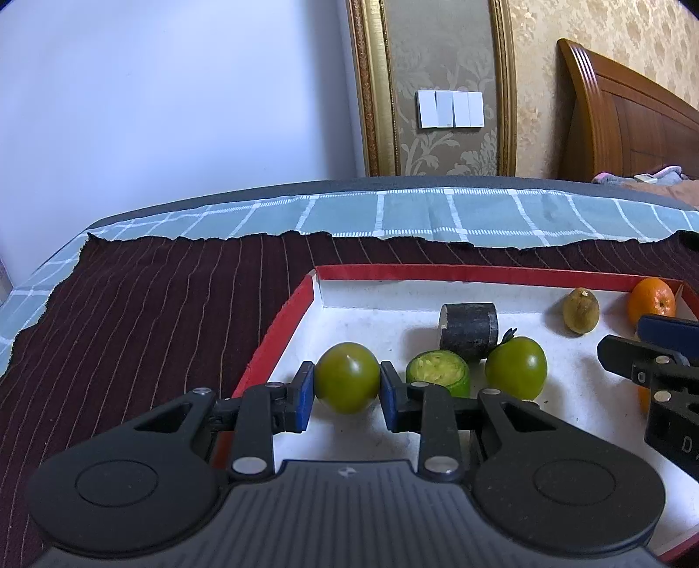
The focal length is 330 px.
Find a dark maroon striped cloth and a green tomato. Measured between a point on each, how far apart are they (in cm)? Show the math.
Dark maroon striped cloth: at (149, 320), depth ≈ 25.2 cm
Green tomato: at (345, 375), depth ≈ 13.4 cm
Gap across the image ≈ 17.5 cm
Depth gap = 25.2 - 13.4 = 11.8 cm
Distance = √(gap across the image² + depth gap²) = √(17.5² + 11.8²) = 21.1 cm
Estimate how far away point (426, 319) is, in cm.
21.5
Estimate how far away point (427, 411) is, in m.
0.086
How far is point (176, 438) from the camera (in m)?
0.065
